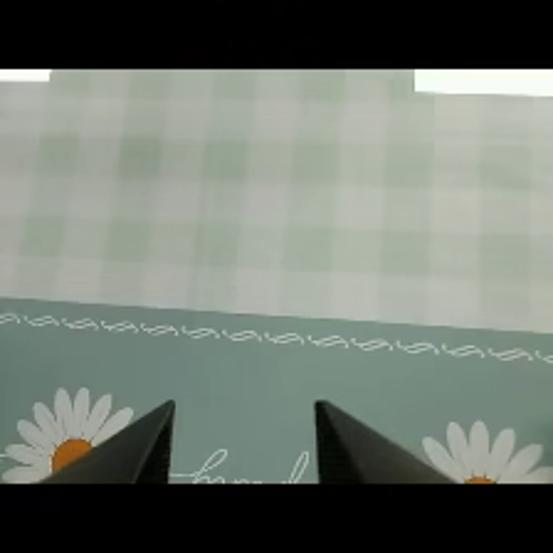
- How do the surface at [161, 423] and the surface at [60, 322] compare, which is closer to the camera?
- the surface at [161, 423]
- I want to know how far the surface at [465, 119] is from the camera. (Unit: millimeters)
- approximately 494 millimetres
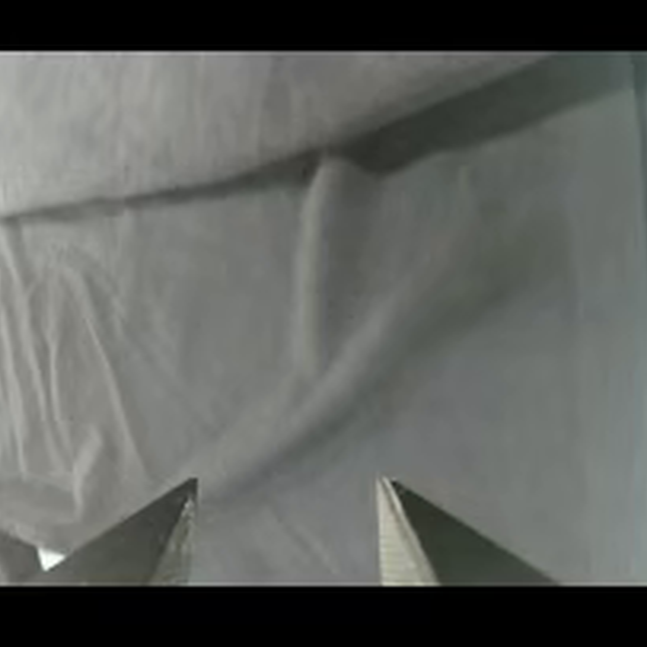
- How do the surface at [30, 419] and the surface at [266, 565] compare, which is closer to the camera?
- the surface at [266, 565]
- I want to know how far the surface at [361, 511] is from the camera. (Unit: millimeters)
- approximately 288 millimetres
